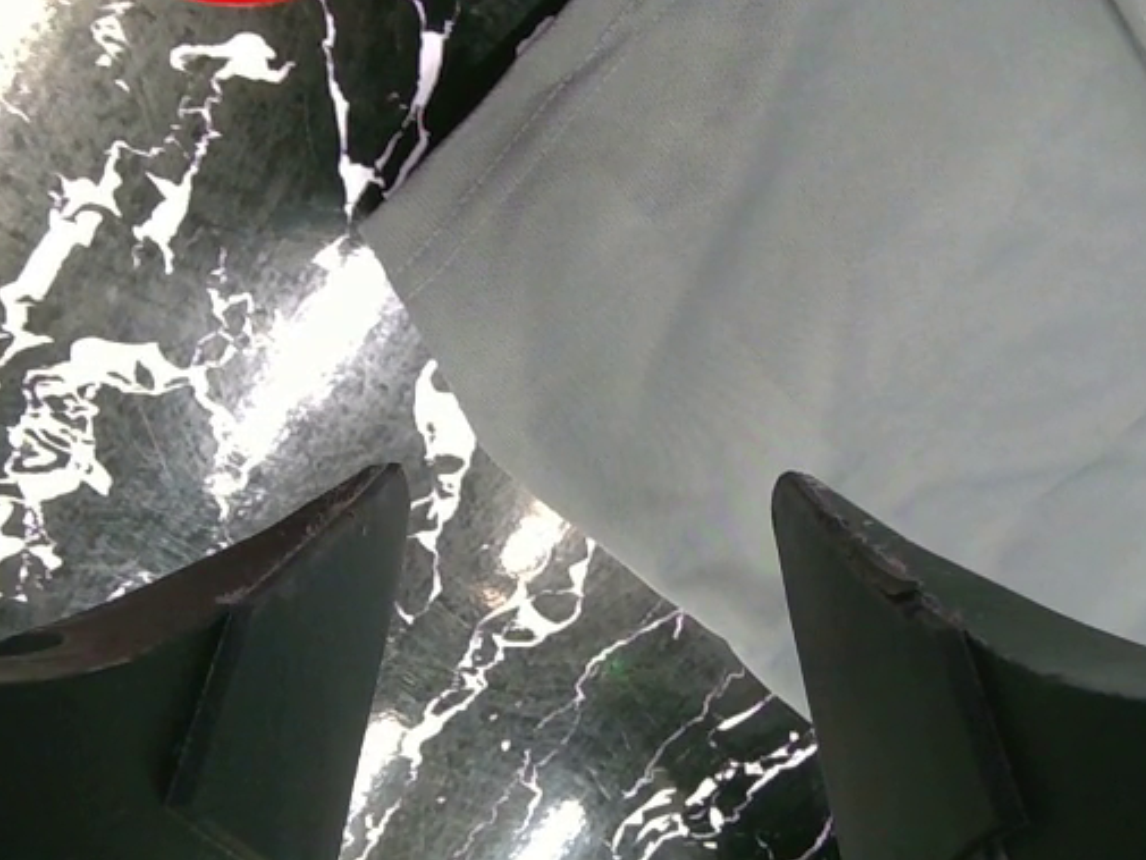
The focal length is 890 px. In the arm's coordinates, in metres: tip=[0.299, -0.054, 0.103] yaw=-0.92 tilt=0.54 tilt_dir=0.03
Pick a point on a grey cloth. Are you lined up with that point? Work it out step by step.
Grey cloth: at (897, 182)
Where the gripper would land: (474, 309)
Error right in the image ≈ 0.124 m
Error up in the image ≈ 0.026 m
Image right, in the arm's axes = (cos(yaw), sin(yaw)) = (cos(-0.92), sin(-0.92)) = (0.606, -0.796)
Image up, in the arm's axes = (-sin(yaw), cos(yaw)) = (0.796, 0.606)
Move = error right × image right + error up × image up = 0.124 × (0.606, -0.796) + 0.026 × (0.796, 0.606) = (0.096, -0.083) m
New position = tip + move = (0.299, -0.054) + (0.096, -0.083) = (0.395, -0.137) m
Distance to move = √(0.096² + (-0.083)²) = 0.127 m
Lined up (within 0.02 m)? 0.127 ≥ 0.02, so no
